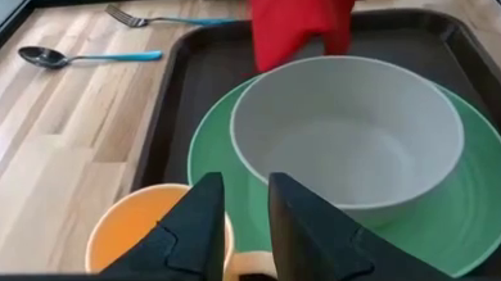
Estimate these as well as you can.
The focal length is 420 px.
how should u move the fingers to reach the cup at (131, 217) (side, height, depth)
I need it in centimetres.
left 6.2 centimeters; down 9.1 centimeters; forward 13.1 centimeters

